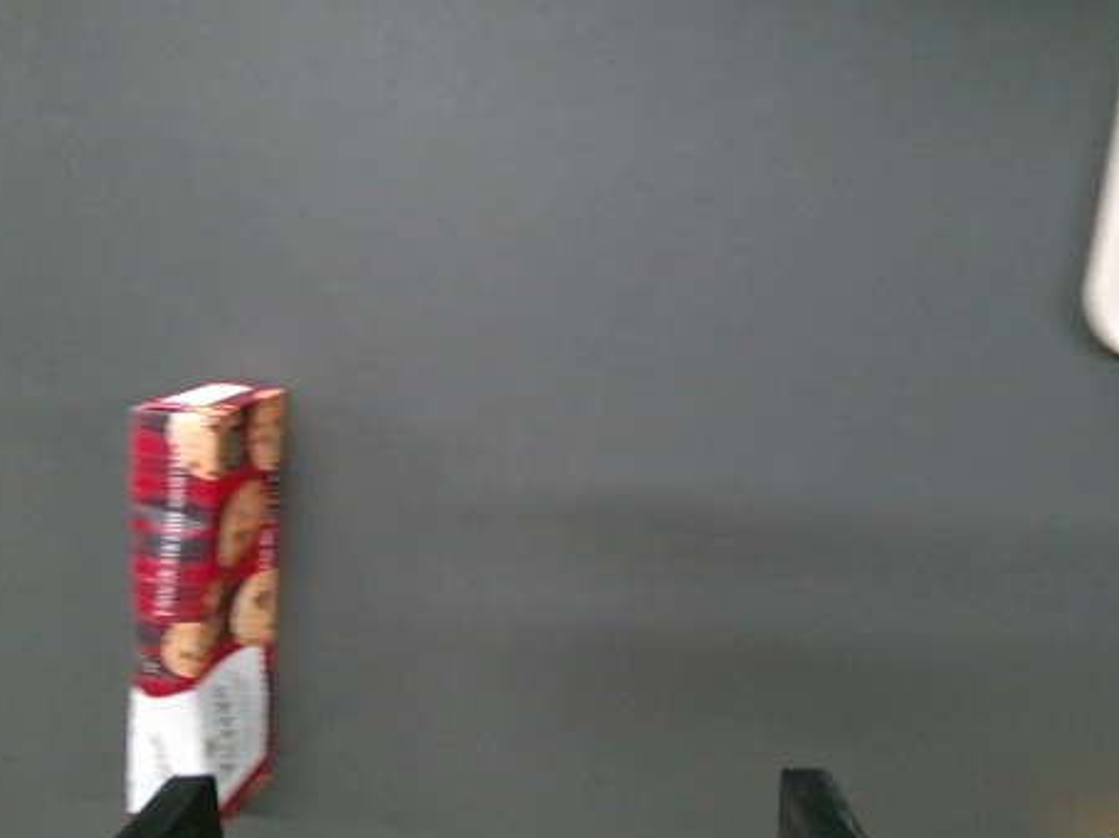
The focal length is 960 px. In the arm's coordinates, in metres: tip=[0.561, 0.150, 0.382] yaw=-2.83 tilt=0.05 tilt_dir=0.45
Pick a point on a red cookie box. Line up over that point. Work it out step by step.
Red cookie box: pixel (203, 594)
Spot straight below the gripper: (569, 450)
Offset right in the image ≈ -0.171 m
Offset up in the image ≈ -0.055 m
Image right, in the arm's axes = (cos(yaw), sin(yaw)) = (cos(-2.83), sin(-2.83)) = (-0.952, -0.307)
Image up, in the arm's axes = (-sin(yaw), cos(yaw)) = (0.307, -0.952)
Move = offset right × image right + offset up × image up = -0.171 × (-0.952, -0.307) + (-0.055) × (0.307, -0.952) = (0.146, 0.105) m
New position = tip + move = (0.561, 0.150) + (0.146, 0.105) = (0.707, 0.255) m
Length of the move = √(0.146² + 0.105²) = 0.180 m
Already lined up (within 0.02 m)? 0.180 ≥ 0.02, so no
